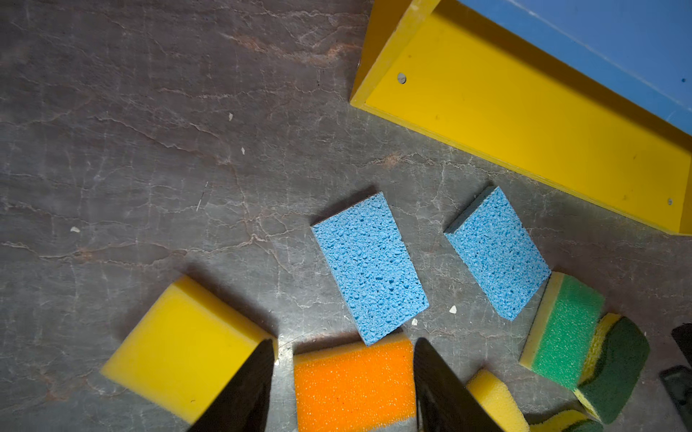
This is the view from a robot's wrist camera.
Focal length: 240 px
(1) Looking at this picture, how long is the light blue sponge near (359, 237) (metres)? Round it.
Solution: Around 0.12 m long.
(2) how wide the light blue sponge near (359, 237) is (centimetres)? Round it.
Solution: The light blue sponge near (359, 237): about 8 cm.
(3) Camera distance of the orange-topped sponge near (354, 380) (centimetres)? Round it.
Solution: Close to 22 cm.
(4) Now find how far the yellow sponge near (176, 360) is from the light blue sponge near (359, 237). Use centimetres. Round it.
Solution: About 17 cm, straight-line.
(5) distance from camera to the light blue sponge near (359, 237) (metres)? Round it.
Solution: It's about 0.23 m away.
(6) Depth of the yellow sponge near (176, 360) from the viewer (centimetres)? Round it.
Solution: 18 cm or so.
